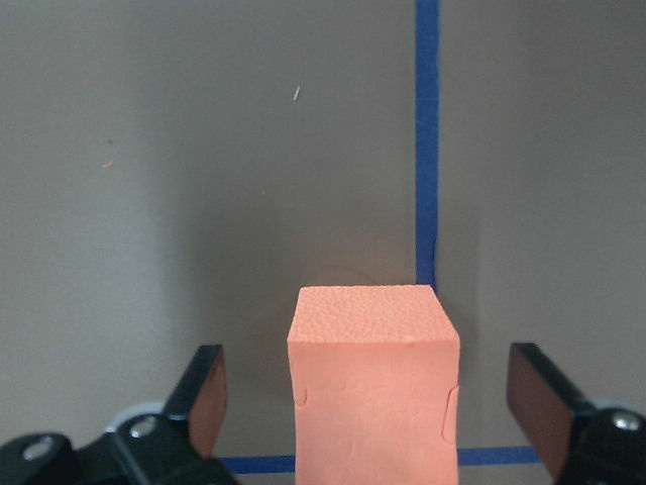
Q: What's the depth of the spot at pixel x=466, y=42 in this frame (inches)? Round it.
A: 8
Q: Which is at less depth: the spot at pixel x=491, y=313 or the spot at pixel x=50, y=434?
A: spot at pixel x=50, y=434
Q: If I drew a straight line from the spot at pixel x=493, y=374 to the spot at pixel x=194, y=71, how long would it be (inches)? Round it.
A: 8
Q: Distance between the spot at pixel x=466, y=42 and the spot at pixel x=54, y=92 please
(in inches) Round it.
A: 7
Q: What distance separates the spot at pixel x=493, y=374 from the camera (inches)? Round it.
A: 9
